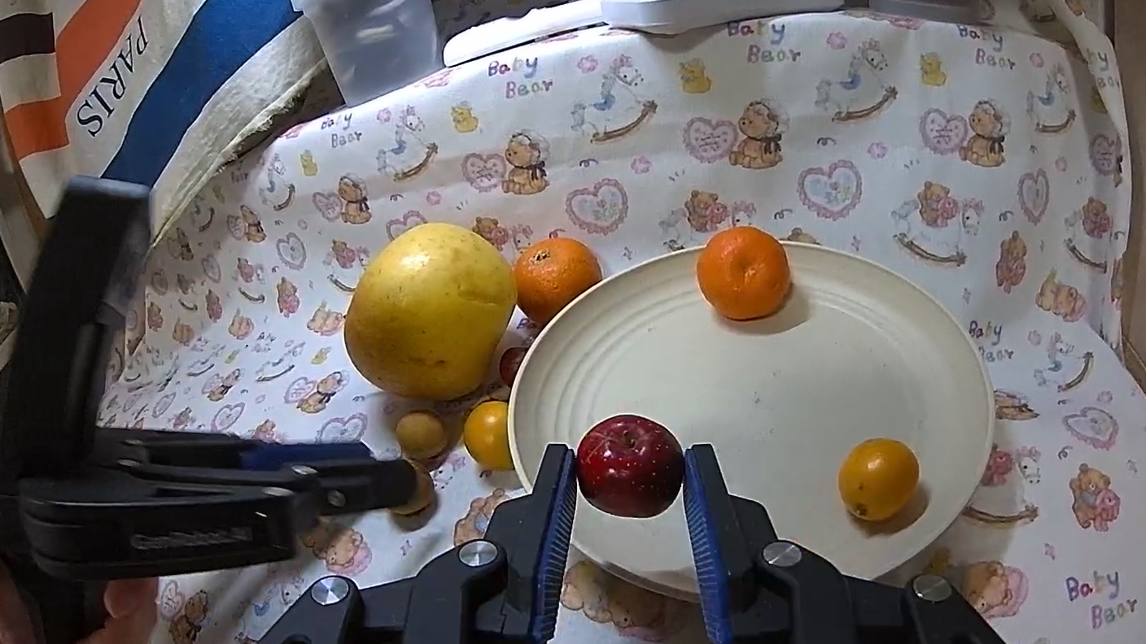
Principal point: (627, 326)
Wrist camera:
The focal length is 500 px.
Suppose the camera sits at the origin with axes x right, y down, z forward. Where, in mm, is the small red apple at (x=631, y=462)?
Answer: [0, 31, 114]
